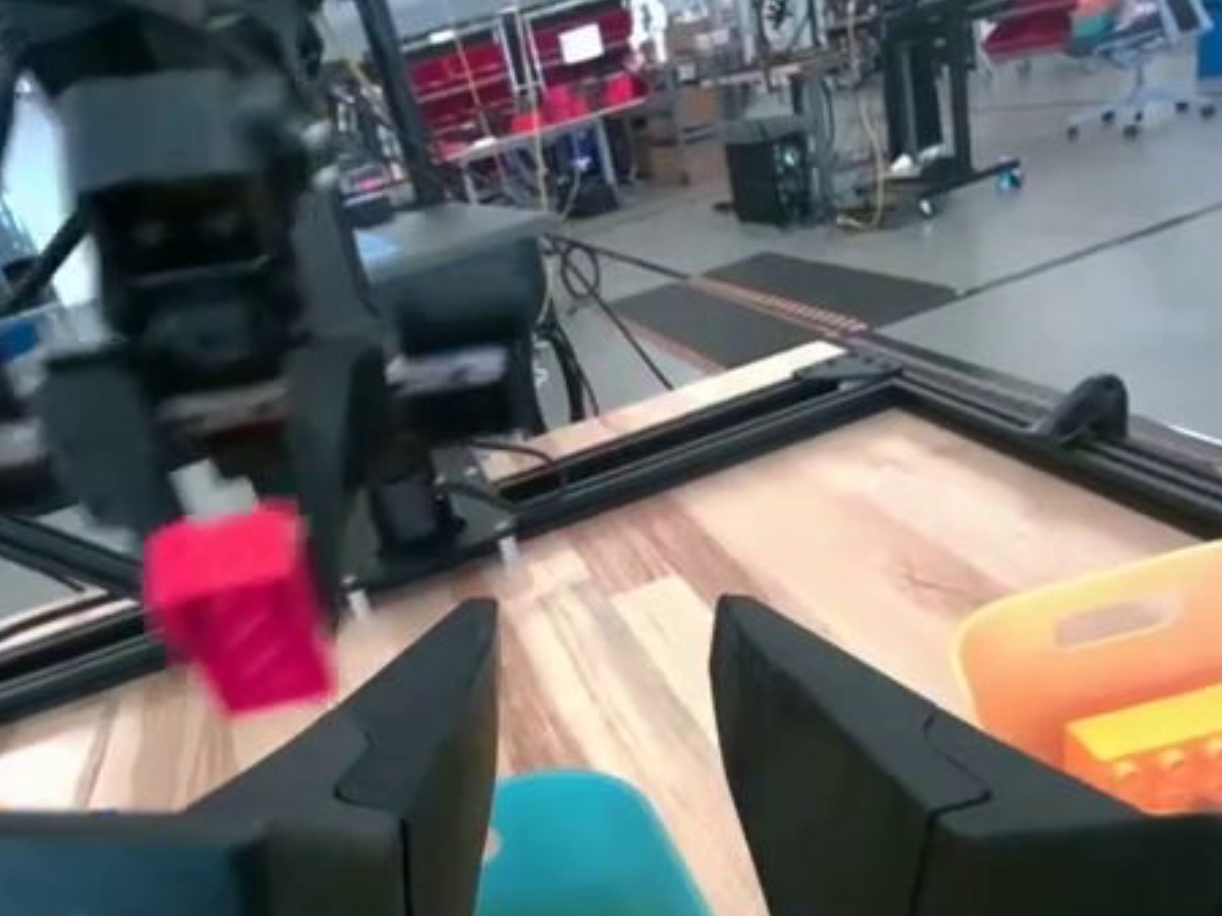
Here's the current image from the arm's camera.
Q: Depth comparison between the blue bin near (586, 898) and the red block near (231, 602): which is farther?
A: The blue bin.
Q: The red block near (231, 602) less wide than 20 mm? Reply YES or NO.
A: NO.
